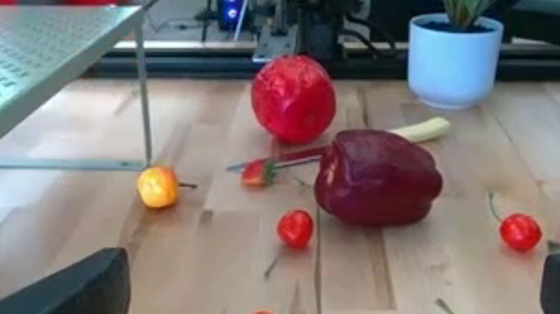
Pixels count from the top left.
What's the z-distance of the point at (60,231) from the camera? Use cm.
43
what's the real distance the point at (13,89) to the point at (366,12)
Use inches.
25
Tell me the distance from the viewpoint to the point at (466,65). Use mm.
636
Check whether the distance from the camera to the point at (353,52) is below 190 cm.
yep
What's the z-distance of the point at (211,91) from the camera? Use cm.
68
